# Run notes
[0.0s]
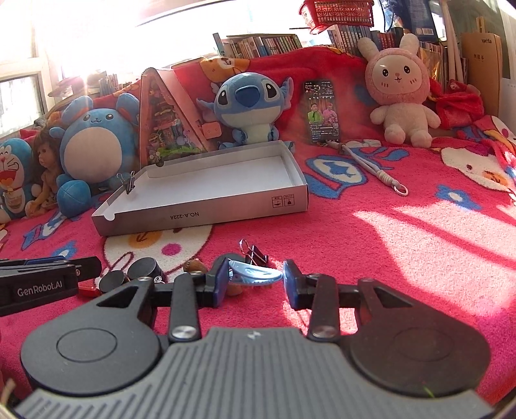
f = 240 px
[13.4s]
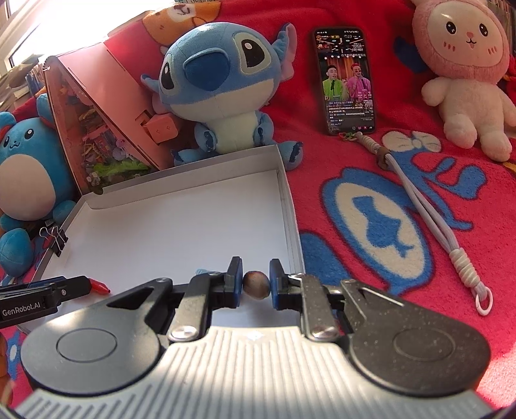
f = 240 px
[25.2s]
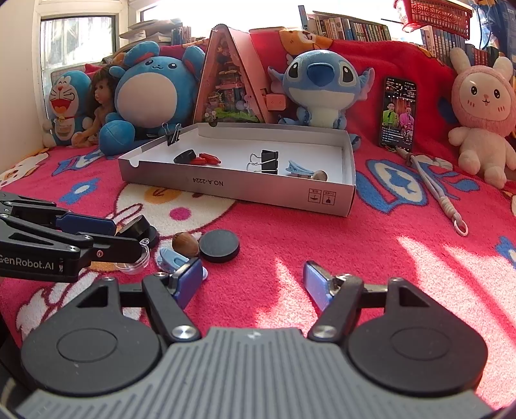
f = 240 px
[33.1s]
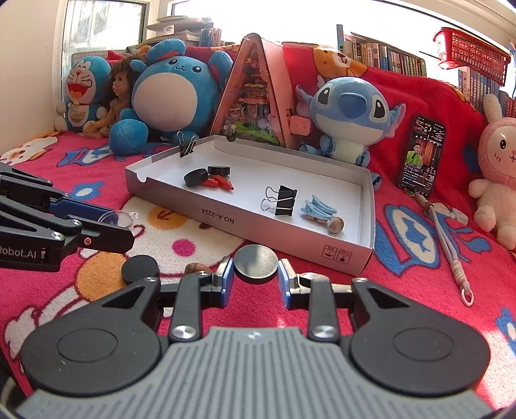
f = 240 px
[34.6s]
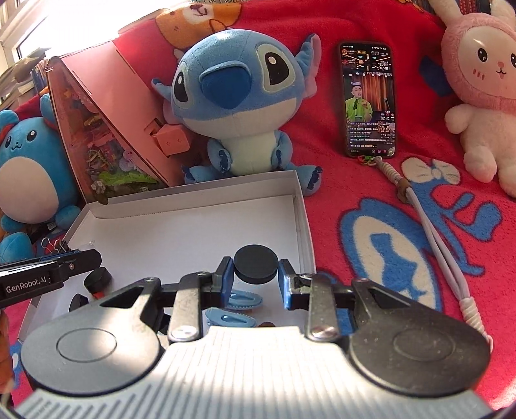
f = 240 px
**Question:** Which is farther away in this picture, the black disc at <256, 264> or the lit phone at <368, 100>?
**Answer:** lit phone

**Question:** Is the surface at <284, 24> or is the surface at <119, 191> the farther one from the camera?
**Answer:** surface at <119, 191>

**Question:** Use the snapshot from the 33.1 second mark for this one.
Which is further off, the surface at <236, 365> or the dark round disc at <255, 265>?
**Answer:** dark round disc at <255, 265>

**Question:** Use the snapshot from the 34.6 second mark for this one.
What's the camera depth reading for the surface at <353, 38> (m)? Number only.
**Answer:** 0.242

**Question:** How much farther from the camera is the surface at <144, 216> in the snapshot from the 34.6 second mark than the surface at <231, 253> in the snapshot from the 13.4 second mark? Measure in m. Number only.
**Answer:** 0.084

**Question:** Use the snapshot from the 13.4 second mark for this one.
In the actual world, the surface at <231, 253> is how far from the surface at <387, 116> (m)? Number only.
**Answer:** 0.289

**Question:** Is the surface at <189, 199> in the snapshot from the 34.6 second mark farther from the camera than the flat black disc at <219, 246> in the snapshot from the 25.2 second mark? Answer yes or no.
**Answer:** Yes.

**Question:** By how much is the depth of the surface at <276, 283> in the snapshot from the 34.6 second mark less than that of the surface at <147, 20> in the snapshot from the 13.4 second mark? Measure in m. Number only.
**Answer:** 0.068

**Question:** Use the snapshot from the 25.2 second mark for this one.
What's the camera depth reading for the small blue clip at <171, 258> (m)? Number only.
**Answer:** 0.162

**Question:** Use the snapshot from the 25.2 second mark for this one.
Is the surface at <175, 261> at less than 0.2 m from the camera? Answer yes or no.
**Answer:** Yes.

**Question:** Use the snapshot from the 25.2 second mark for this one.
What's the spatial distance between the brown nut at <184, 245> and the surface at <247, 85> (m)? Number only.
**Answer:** 0.349

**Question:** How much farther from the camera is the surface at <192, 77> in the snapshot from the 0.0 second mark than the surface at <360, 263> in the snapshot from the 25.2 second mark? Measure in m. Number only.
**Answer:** 0.344

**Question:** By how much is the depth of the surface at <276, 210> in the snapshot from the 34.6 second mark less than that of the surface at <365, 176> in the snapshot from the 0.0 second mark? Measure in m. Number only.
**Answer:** 0.094

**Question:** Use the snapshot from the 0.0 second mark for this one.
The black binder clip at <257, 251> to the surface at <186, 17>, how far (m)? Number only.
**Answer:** 0.798

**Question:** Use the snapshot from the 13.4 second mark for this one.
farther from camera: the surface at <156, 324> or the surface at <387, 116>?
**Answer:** surface at <387, 116>

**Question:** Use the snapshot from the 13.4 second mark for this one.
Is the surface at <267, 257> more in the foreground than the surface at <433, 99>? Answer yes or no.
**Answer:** Yes.

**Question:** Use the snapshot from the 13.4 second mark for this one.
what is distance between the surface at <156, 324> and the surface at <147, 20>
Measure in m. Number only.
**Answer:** 0.396

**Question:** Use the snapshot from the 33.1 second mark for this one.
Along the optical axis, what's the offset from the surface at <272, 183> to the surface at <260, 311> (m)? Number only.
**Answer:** -0.182

